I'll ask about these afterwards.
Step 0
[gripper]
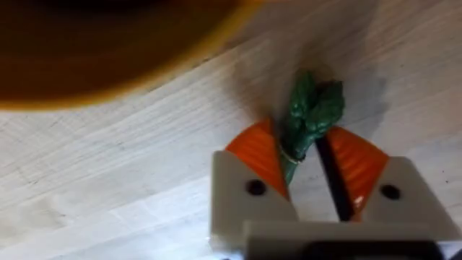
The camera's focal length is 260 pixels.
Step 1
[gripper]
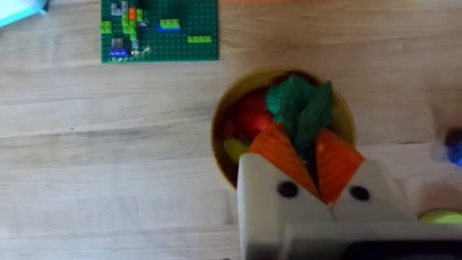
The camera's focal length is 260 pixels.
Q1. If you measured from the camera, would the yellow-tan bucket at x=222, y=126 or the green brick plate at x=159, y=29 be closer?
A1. yellow-tan bucket

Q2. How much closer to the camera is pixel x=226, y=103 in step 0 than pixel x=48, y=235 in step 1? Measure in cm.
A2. 16.9

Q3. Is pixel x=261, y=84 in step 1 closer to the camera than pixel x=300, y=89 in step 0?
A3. no

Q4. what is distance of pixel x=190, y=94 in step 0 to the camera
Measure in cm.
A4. 18.4

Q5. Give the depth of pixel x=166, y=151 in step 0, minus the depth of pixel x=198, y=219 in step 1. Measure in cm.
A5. -13.8

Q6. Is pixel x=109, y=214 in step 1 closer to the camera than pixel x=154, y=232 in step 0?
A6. no

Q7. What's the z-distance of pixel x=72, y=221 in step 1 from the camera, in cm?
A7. 35.9

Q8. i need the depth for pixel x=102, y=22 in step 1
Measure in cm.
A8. 39.3

